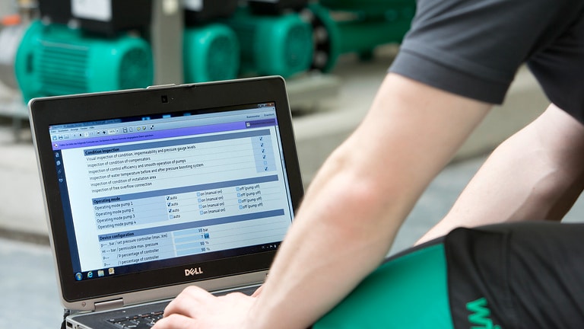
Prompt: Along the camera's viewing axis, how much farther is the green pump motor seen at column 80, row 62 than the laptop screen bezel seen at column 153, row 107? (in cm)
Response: Depth difference is 151 centimeters.

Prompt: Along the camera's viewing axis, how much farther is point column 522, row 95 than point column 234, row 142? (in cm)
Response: Depth difference is 236 centimeters.

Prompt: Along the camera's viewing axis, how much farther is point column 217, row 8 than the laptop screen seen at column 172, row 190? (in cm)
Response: Depth difference is 176 centimeters.

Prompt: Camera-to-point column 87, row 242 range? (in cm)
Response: About 156 centimeters.

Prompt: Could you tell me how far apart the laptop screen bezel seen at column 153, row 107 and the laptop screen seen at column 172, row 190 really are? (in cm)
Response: Straight line: 10 centimeters.

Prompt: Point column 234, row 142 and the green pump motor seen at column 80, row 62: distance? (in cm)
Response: Somewhere around 158 centimeters.

